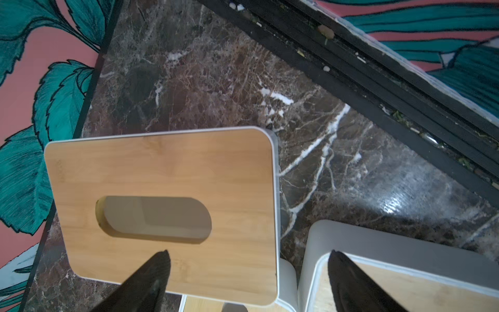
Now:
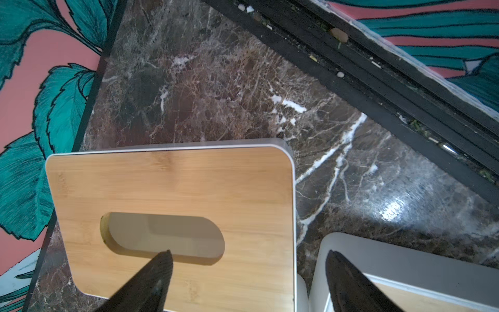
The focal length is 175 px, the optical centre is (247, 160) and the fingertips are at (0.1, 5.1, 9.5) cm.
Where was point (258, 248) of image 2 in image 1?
[242, 225]
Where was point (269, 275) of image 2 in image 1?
[252, 251]
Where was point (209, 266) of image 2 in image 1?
[197, 245]
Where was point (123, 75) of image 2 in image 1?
[119, 71]
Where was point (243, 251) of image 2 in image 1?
[228, 229]
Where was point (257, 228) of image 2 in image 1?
[241, 207]
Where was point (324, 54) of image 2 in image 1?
[311, 50]
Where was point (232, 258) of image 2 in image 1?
[218, 236]
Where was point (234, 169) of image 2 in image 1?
[219, 151]
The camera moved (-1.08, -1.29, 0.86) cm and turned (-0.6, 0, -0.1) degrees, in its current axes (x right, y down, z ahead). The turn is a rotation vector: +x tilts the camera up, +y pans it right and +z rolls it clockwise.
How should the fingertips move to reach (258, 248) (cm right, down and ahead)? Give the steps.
Match in image 1: (242, 225)
Lens distortion: small
Corrected for the turn = (242, 225) rotated by (0.6, 0, 0.1) degrees = (242, 223)
Shift in y = 223 - 248 = -25 px
Pixels from centre = 223 - 160 = 63 px
Depth = (focal length * move down - pixels from centre * move ahead) / shift = (175 * (-1.29) - 63 * 0.86) / (-25) = (-225.75 - 54.18) / (-25) = -279.93 / (-25) = 11.2 cm
Right of the camera: about 0.7 cm
Down from the camera: about 5.2 cm
From the fingertips = (right, down, depth) - fingertips = (0.7, 5.2, 11.2) - (0.1, 5.1, 9.5) = (0.6, 0.1, 1.7) cm
Is that point where the fingertips would close? maybe
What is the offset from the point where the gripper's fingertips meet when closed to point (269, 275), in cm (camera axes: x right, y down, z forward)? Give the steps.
Match in image 1: (252, 251)
Lens distortion: small
Corrected for the turn = (252, 251) rotated by (0.6, 0, 0.1) degrees = (252, 249)
Shift in y = 249 - 275 = -26 px
Pixels from centre = 249 - 160 = 89 px
Depth = (focal length * move down - pixels from centre * move ahead) / shift = (175 * (-1.29) - 89 * 0.86) / (-26) = (-225.75 - 76.54) / (-26) = -302.29 / (-26) = 11.6 cm
Right of the camera: about 1.5 cm
Down from the camera: about 7.1 cm
From the fingertips = (right, down, depth) - fingertips = (1.5, 7.1, 11.6) - (0.1, 5.1, 9.5) = (1.4, 2.0, 2.1) cm
Is that point where the fingertips would close? no
